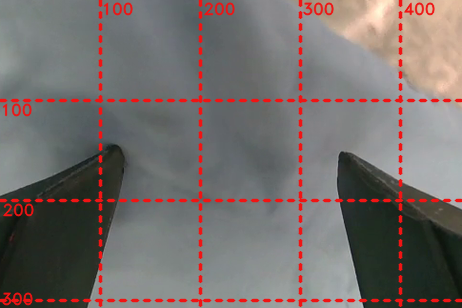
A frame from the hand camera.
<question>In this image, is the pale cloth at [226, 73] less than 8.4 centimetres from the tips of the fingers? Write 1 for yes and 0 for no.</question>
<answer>1</answer>
